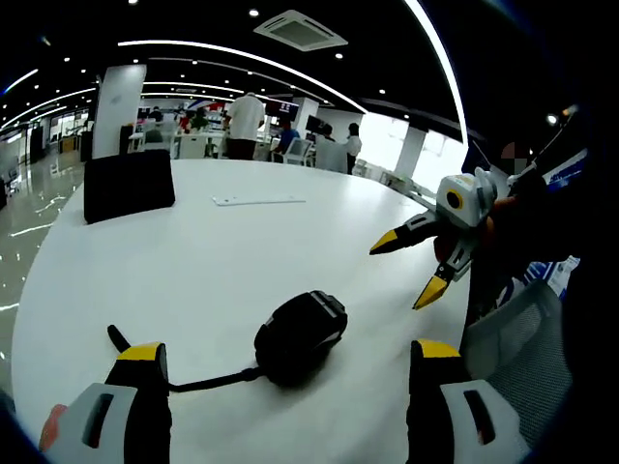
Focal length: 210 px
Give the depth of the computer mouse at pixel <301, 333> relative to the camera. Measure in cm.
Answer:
Roughly 14.9 cm.
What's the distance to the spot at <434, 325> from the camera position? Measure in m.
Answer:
Roughly 0.293 m.
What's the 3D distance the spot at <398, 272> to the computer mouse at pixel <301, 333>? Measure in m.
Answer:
Roughly 0.359 m.
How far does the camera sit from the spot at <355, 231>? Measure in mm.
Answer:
Roughly 561 mm.
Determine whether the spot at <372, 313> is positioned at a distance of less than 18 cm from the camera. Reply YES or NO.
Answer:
NO.
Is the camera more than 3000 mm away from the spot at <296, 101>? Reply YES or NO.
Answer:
YES.
